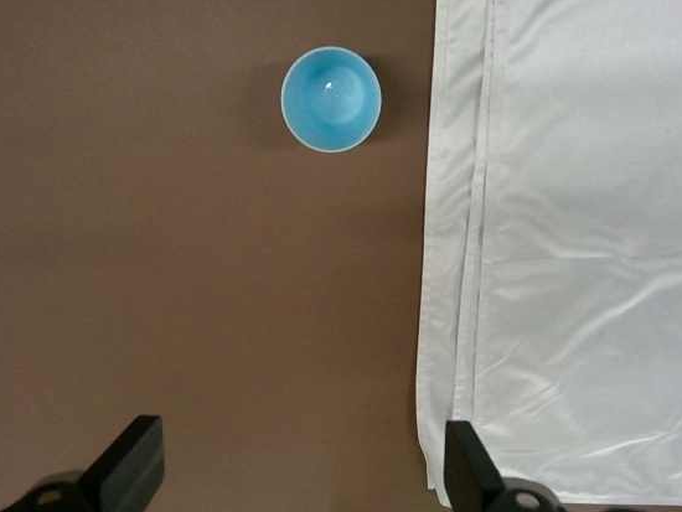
How far must I push the gripper forward so the fingertips line up with the cup @ <331, 97>?
28.5 centimetres

In the gripper's frame, what's the up/down move from the current aim to the cup @ <331, 97>?
18.5 centimetres up

How far laterally do the gripper fingers have to travel to be aligned with the cup @ <331, 97>?
0.7 centimetres to the right

